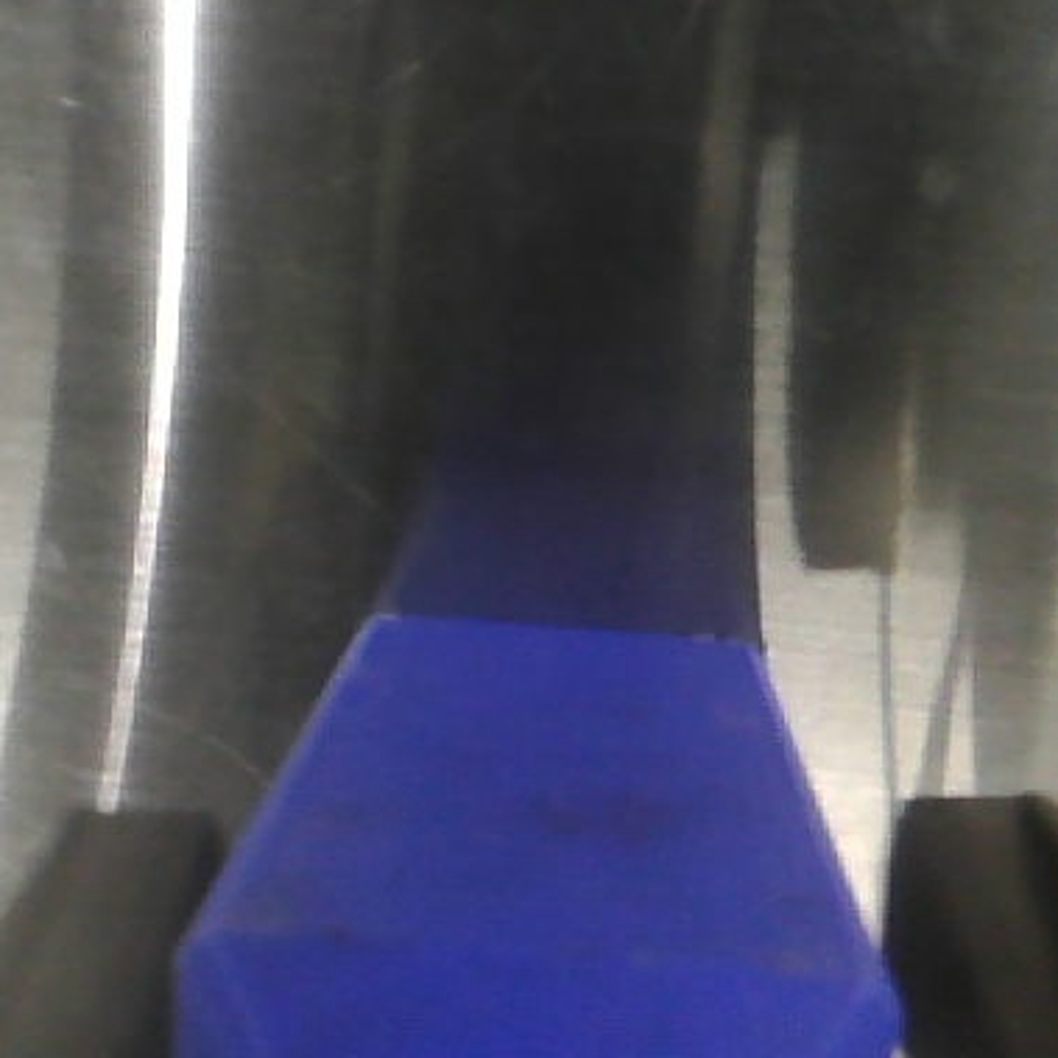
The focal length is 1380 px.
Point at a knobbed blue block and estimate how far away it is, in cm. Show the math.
Pixel: (531, 970)
Opposite edges: (196, 926), (861, 926)
Span in pixels = 861 - 196 = 665 px
Physical span: about 4.0 cm
Depth = focal length * physical span / span in pixels = 1380 * 4.0 / 665 = 8.3 cm
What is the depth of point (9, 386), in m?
0.150
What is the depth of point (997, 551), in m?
0.148
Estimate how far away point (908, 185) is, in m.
0.139
